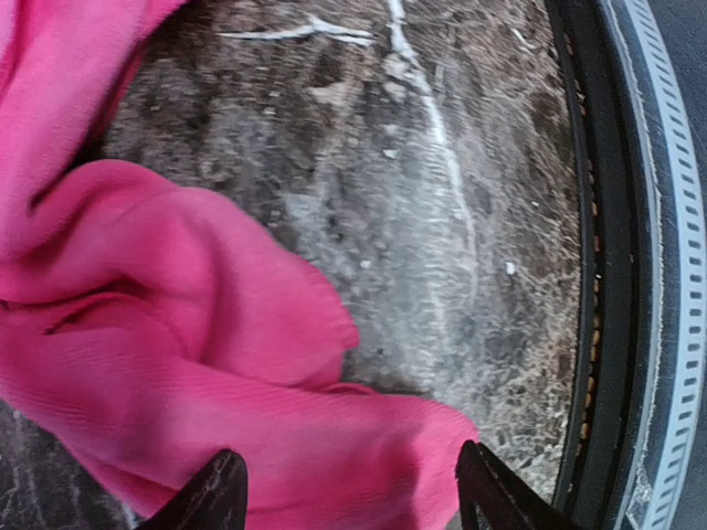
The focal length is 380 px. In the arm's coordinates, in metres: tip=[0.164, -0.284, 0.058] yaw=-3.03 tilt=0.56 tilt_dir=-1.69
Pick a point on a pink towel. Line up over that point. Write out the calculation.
Pink towel: pixel (168, 339)
Going straight down, the gripper lands at: (345, 448)
Gap right in the picture: about -0.054 m
Gap up in the picture: about 0.034 m
Picture right, in the arm's axes = (cos(yaw), sin(yaw)) = (cos(-3.03), sin(-3.03)) = (-0.994, -0.111)
Picture up, in the arm's axes = (-sin(yaw), cos(yaw)) = (0.111, -0.994)
Move = gap right * picture right + gap up * picture up = -0.054 * (-0.994, -0.111) + 0.034 * (0.111, -0.994) = (0.057, -0.028) m
Goal = tip + move = (0.164, -0.284) + (0.057, -0.028) = (0.221, -0.312) m
Length of the move = sqrt(0.057^2 + (-0.028)^2) = 0.064 m
Lined up to begin with (within 0.02 m)? 0.064 >= 0.02, so no
